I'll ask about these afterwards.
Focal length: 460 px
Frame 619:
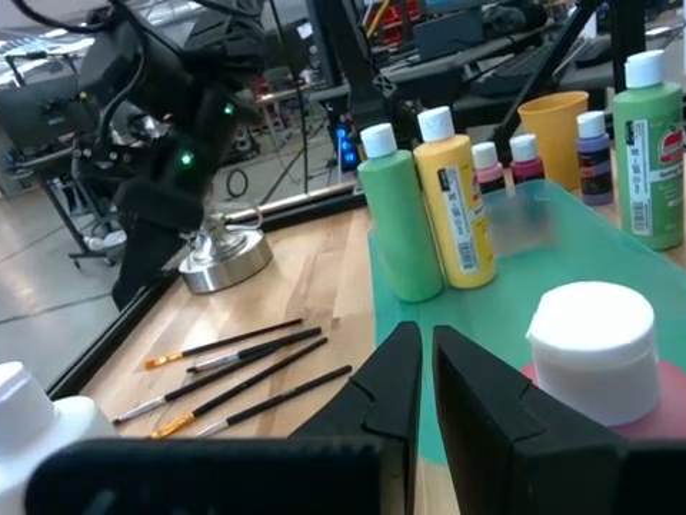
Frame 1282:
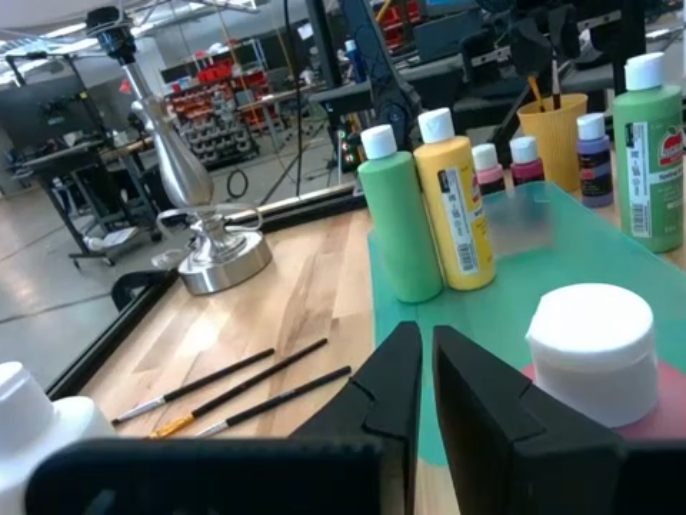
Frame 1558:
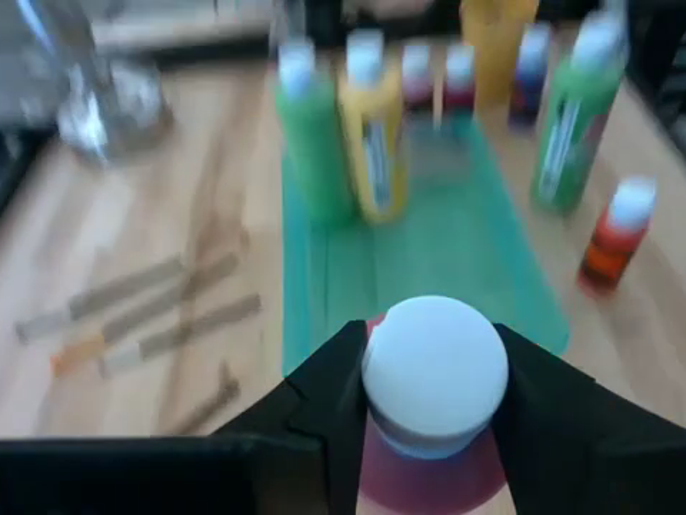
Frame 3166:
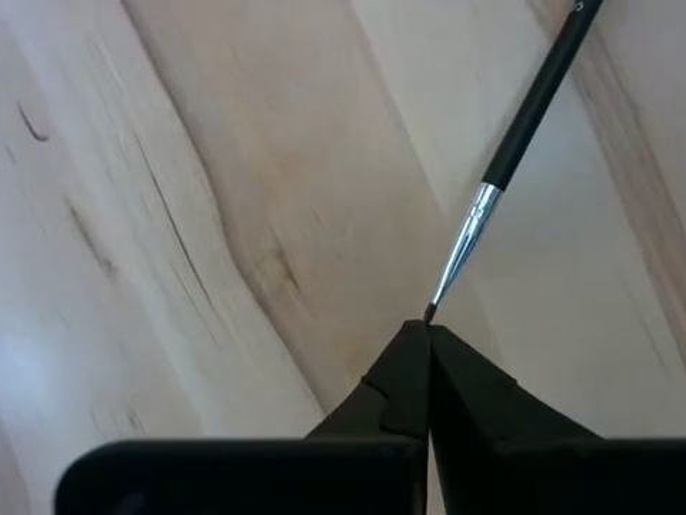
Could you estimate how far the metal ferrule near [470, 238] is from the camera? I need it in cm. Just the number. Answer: 12.1
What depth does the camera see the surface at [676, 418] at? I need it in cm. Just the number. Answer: 11.8
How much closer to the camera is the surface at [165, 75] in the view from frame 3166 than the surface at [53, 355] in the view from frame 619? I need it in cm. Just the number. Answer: 228.4
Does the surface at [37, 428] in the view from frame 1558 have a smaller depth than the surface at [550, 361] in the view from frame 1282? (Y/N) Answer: N
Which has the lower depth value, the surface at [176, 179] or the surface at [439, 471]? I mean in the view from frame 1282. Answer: surface at [439, 471]
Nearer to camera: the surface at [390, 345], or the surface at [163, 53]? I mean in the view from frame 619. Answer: surface at [390, 345]
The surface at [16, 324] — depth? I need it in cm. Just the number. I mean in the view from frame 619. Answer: 291.5
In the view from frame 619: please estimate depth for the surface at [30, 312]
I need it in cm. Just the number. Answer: 299.8
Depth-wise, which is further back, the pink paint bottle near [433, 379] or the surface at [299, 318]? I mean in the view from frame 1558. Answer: surface at [299, 318]
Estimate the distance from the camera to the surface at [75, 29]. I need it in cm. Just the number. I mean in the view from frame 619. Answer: 36.7
